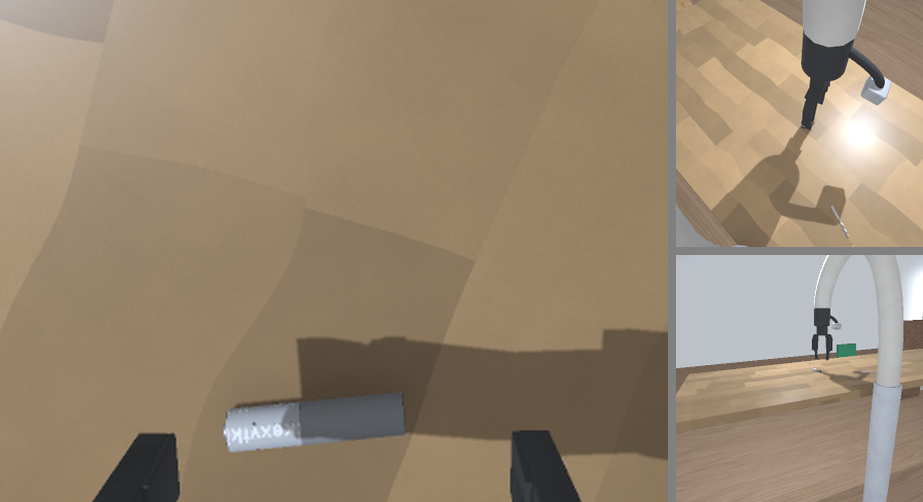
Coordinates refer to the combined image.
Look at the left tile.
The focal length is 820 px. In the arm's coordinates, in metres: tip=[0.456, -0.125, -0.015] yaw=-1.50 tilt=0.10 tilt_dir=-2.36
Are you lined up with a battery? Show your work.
Battery: pixel (314, 421)
Spot straight below the gripper: (342, 328)
Gap right in the picture ≈ -0.007 m
Gap up in the picture ≈ -0.021 m
Picture right, in the arm's axes = (cos(yaw), sin(yaw)) = (cos(-1.50), sin(-1.50)) = (0.071, -0.997)
Picture up, in the arm's axes = (-sin(yaw), cos(yaw)) = (0.997, 0.071)
Move = gap right × picture right + gap up × picture up = -0.007 × (0.071, -0.997) + (-0.021) × (0.997, 0.071) = (-0.021, 0.005) m
New position = tip + move = (0.456, -0.125) + (-0.021, 0.005) = (0.435, -0.120) m
Length of the move = √((-0.021)² + 0.005²) = 0.022 m
Lined up (within 0.02 m)? 0.022 ≥ 0.02, so no
